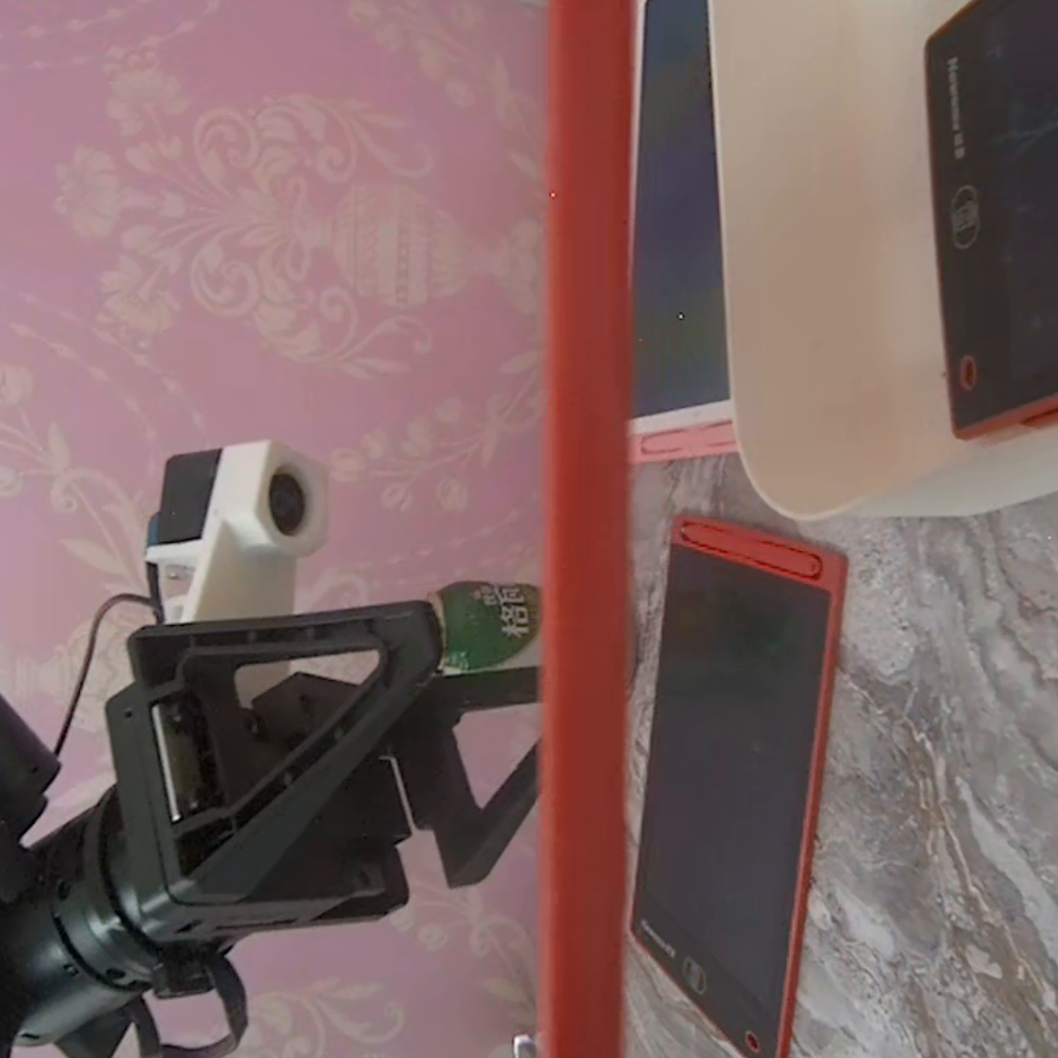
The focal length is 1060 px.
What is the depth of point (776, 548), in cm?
48.3
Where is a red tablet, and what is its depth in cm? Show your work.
Location: (754, 594)
Edges: (705, 1014), (761, 532)
Size in pixels = √((761 - 705)² + (1014 - 532)²) = 485 px
True size ≈ 22.3 cm
Depth = focal length × true size / size in pixels = 1060 × 22.3 / 485 = 48.7 cm
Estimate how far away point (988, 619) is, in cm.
37.0
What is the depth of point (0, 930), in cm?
31.6
